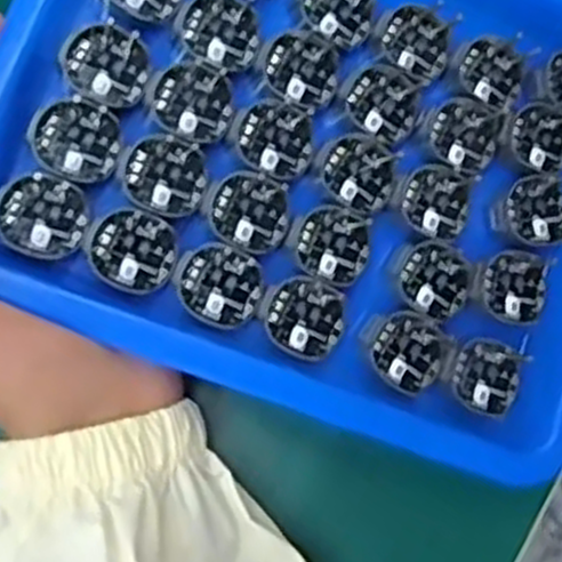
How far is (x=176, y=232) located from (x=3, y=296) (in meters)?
0.057

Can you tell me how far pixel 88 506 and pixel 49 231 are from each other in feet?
0.276

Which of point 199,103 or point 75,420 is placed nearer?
point 75,420

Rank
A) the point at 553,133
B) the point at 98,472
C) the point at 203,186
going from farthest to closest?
the point at 553,133 → the point at 203,186 → the point at 98,472

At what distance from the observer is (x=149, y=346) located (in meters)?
0.277

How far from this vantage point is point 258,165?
0.990 feet

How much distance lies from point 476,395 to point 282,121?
0.375 ft

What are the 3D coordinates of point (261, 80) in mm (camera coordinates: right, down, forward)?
(-7, -68, 303)

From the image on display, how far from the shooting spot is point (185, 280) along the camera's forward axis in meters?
0.294

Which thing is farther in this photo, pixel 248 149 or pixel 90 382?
pixel 248 149

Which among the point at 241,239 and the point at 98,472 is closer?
the point at 98,472

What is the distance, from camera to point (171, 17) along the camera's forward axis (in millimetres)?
296

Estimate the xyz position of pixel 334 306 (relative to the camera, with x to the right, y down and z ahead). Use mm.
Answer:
(18, 8, 304)

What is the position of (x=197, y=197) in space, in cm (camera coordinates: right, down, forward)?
(-2.7, -2.8, 29.7)

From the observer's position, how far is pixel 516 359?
317mm

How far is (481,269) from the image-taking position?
1.041 ft

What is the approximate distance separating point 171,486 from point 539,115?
18.2 cm

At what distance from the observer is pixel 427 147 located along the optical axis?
12.45 inches

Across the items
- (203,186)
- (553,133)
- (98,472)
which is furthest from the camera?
(553,133)

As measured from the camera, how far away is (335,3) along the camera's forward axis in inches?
12.21

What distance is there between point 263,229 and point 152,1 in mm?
84

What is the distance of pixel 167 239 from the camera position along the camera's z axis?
294 mm
